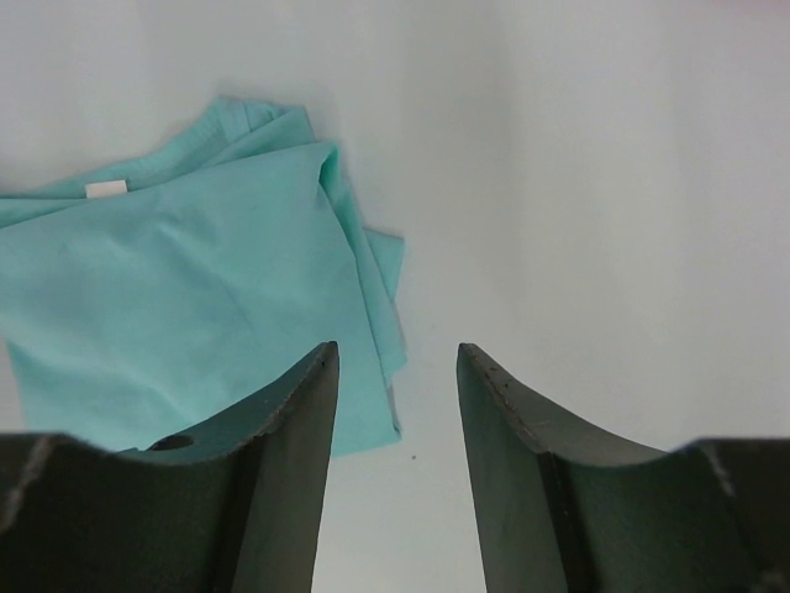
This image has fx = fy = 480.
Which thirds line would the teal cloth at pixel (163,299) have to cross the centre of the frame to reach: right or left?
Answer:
right
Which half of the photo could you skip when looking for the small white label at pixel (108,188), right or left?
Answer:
right
